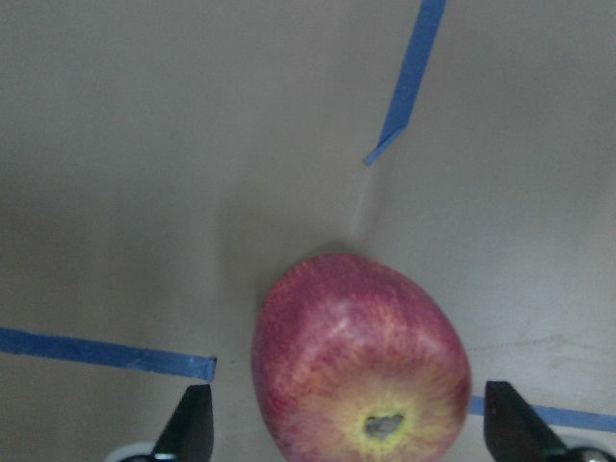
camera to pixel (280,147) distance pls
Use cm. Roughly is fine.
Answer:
20 centimetres.
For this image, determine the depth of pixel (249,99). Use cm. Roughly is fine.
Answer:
19 centimetres.
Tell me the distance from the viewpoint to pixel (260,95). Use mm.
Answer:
192 millimetres.
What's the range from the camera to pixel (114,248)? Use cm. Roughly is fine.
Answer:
19 centimetres.
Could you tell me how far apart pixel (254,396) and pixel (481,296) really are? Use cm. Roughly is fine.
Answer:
12 centimetres.
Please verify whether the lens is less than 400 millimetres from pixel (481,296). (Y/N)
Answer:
Y.
